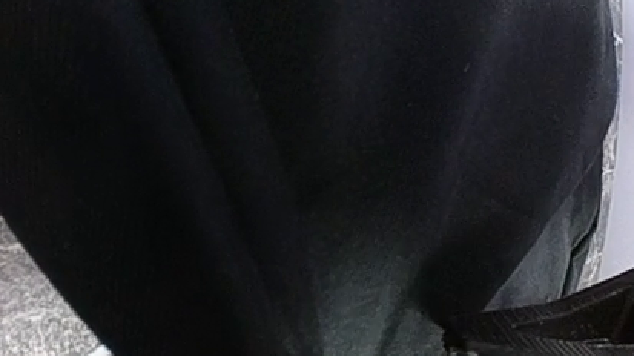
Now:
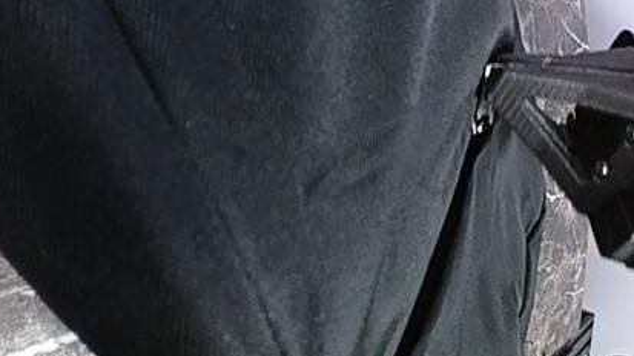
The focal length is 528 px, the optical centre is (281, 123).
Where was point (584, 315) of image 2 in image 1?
hidden
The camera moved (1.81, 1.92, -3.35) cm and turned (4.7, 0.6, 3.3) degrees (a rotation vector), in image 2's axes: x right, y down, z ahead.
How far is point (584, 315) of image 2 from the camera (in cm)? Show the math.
Match in image 1: hidden, so can't triangulate
Depth: about 67.4 cm
